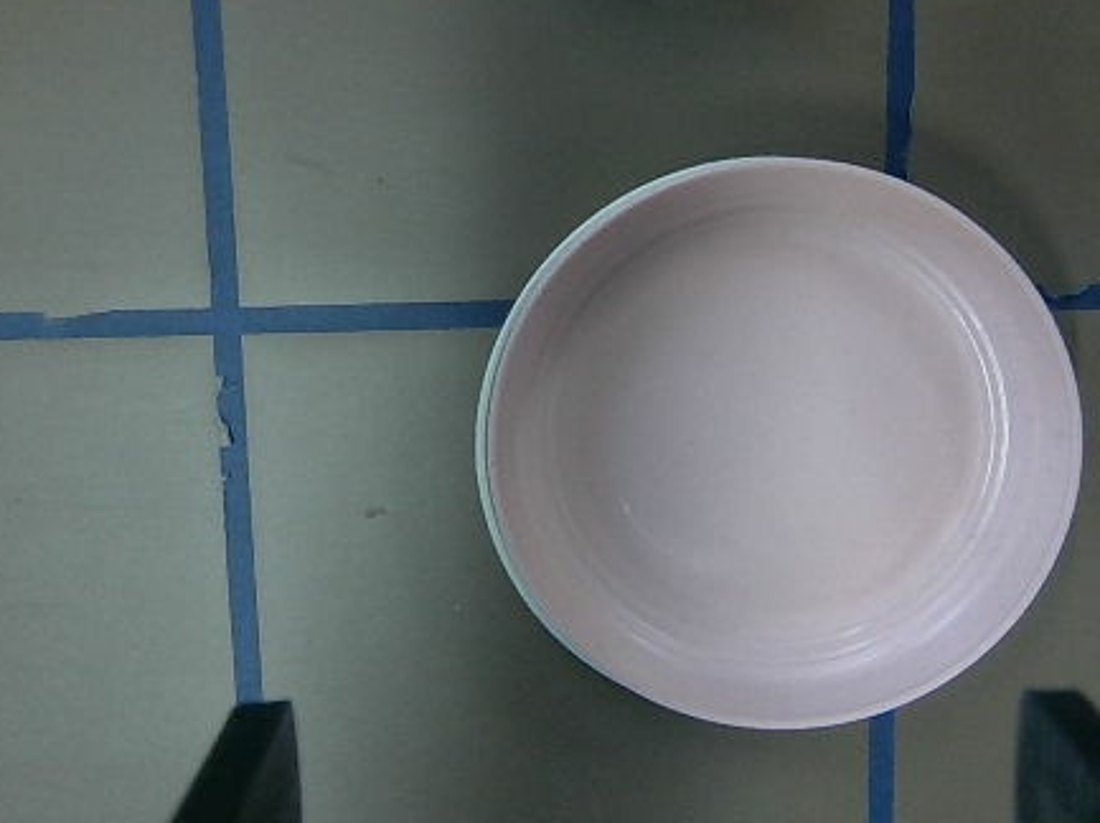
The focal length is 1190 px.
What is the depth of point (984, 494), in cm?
43.6
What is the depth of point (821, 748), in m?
0.472
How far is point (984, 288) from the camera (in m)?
0.419
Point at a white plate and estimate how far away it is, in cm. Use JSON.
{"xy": [781, 415], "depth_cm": 43.8}
